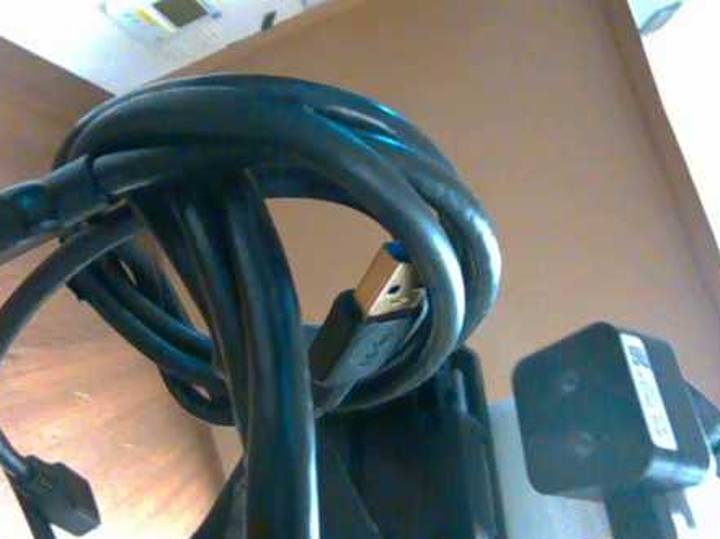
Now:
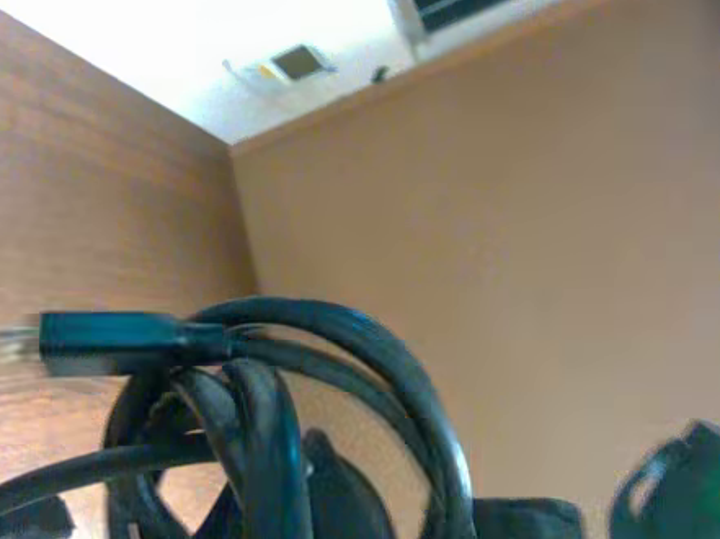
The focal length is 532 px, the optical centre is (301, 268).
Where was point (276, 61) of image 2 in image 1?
[156, 6]
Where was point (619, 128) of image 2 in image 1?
[496, 75]
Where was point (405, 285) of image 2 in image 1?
[304, 234]
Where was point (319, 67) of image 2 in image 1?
[203, 13]
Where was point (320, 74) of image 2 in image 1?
[205, 20]
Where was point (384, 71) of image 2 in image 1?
[273, 17]
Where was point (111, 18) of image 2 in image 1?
out of view
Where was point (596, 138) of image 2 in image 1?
[476, 85]
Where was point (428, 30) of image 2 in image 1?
out of view
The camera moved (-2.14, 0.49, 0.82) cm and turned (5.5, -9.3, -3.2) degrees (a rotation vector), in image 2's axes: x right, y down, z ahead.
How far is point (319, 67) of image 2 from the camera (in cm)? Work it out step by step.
Same point in image 1: (203, 13)
Lens distortion: small
Without the rotation = (203, 13) rotated by (-5.5, 9.3, 3.2) degrees = (305, 74)
Shift in x = 305 - 319 = -14 px
Pixels from centre = 305 - 301 = 4 px
Depth = (focal length * move right - pixels from centre * move ahead) / shift = (532 * (-2.14) - 4 * 0.82) / (-14) = (-1138.48 - 3.28) / (-14) = -1141.76 / (-14) = 81.6 cm
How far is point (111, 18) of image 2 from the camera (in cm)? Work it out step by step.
Same point in image 1: out of view, so can't triangulate
Depth ~ 62.4 cm
